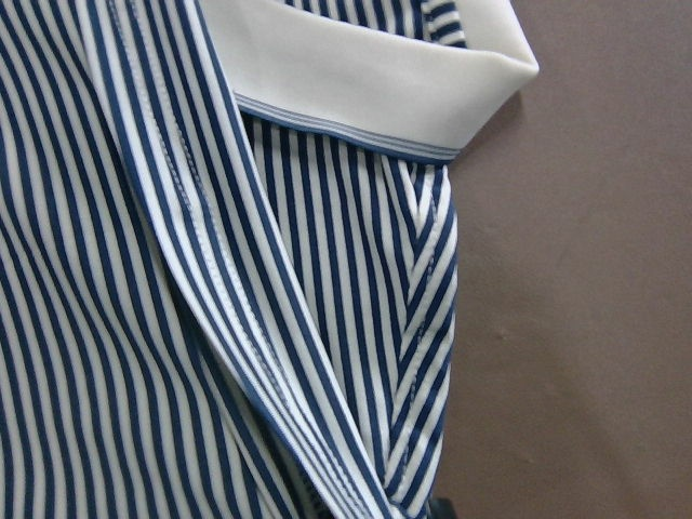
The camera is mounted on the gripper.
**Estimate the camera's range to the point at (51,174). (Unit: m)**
0.172

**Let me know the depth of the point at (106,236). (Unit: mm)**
167

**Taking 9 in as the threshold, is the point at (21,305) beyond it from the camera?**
No

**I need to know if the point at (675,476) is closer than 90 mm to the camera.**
No

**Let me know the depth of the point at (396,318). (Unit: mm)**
163

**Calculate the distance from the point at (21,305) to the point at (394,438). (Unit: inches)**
5.2

